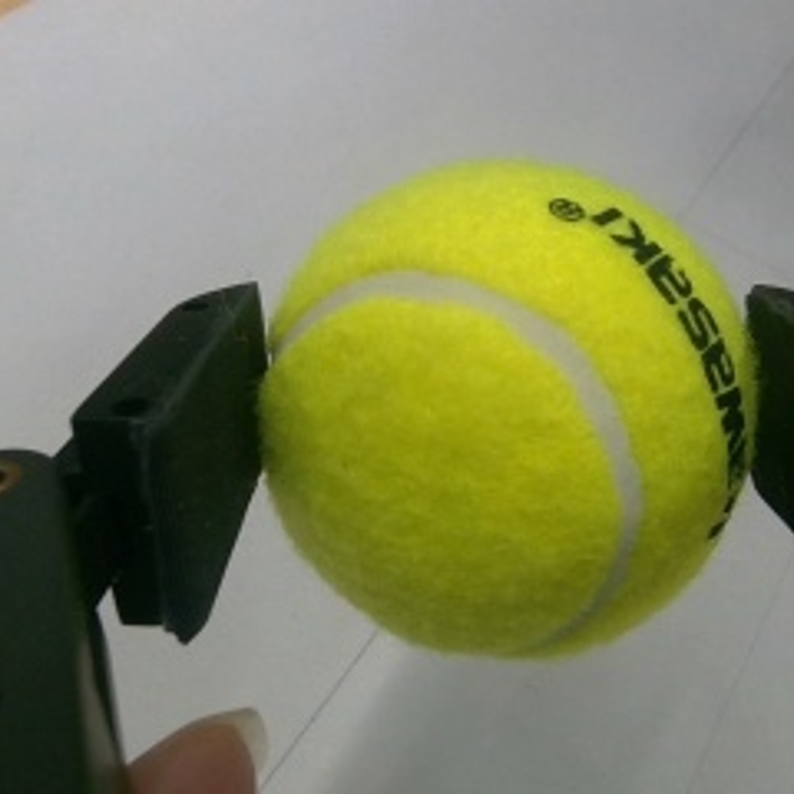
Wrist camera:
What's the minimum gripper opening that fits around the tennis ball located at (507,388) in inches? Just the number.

2.6

